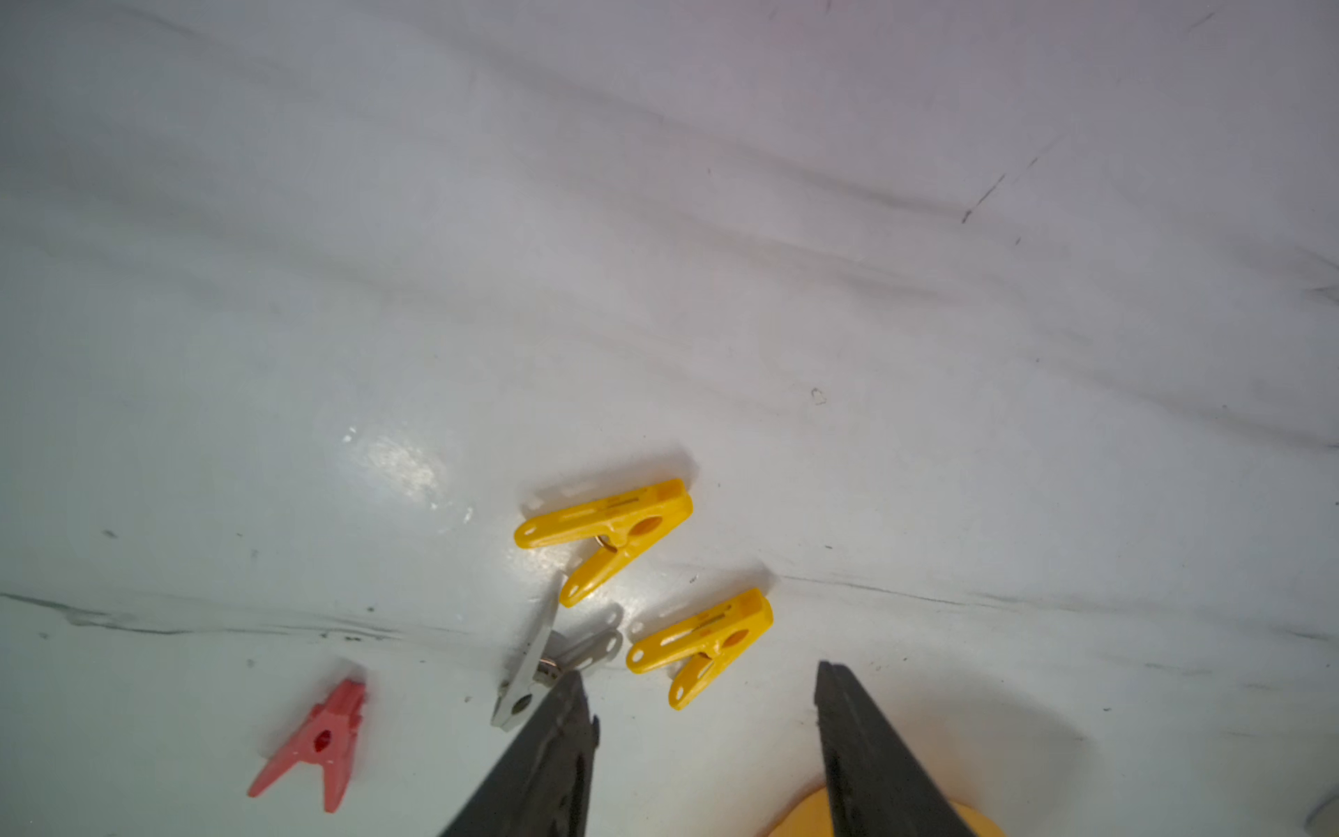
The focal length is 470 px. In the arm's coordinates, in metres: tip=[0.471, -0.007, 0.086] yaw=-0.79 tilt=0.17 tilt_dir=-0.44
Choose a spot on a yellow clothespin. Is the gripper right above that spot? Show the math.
Yellow clothespin: pixel (634, 518)
Spot straight below the gripper: (653, 501)
Offset right in the image ≈ -0.006 m
Offset up in the image ≈ -0.005 m
Image right, in the arm's axes = (cos(yaw), sin(yaw)) = (cos(-0.79), sin(-0.79)) = (0.704, -0.710)
Image up, in the arm's axes = (-sin(yaw), cos(yaw)) = (0.710, 0.704)
Move = offset right · image right + offset up · image up = -0.006 · (0.704, -0.710) + (-0.005) · (0.710, 0.704) = (-0.008, 0.001) m
Target = tip + move = (0.471, -0.007) + (-0.008, 0.001) = (0.463, -0.006) m
Distance to move = √((-0.008)² + 0.001²) = 0.008 m
Lined up (within 0.02 m)? 0.008 < 0.02, so yes
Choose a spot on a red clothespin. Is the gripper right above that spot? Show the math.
Red clothespin: pixel (323, 742)
Spot straight below the gripper: (653, 501)
Offset right in the image ≈ -0.125 m
Offset up in the image ≈ -0.086 m
Image right, in the arm's axes = (cos(yaw), sin(yaw)) = (cos(-0.79), sin(-0.79)) = (0.704, -0.710)
Image up, in the arm's axes = (-sin(yaw), cos(yaw)) = (0.710, 0.704)
Move = offset right · image right + offset up · image up = -0.125 · (0.704, -0.710) + (-0.086) · (0.710, 0.704) = (-0.149, 0.028) m
Target = tip + move = (0.471, -0.007) + (-0.149, 0.028) = (0.322, 0.021) m
Distance to move = √((-0.149)² + 0.028²) = 0.152 m
Lined up (within 0.02 m)? 0.152 ≥ 0.02, so no
